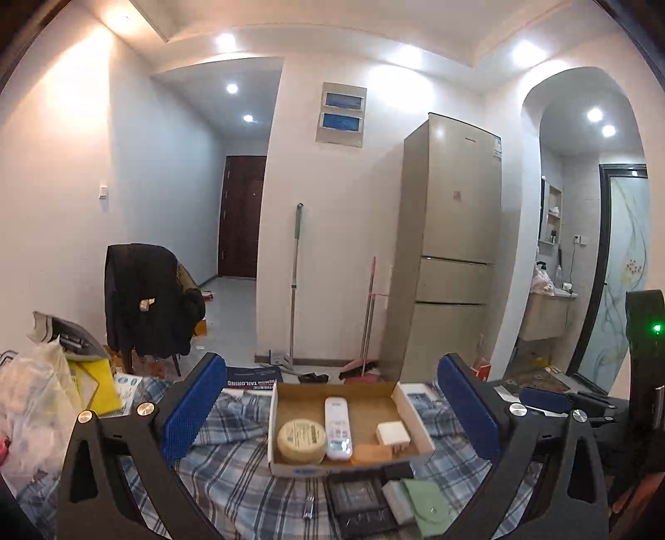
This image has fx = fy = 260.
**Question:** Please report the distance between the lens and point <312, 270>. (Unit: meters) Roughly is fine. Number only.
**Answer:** 1.7

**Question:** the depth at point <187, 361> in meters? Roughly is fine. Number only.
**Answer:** 1.6

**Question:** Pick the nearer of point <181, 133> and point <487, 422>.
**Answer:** point <487, 422>

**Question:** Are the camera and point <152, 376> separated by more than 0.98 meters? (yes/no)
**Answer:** Yes

